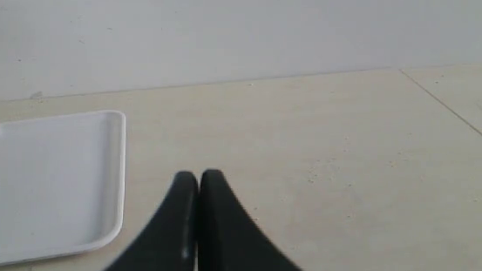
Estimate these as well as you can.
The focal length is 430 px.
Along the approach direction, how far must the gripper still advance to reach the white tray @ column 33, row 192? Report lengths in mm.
Something like 299 mm.

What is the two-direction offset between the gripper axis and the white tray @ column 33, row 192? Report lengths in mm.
The gripper should go 178 mm to the left and 198 mm down.

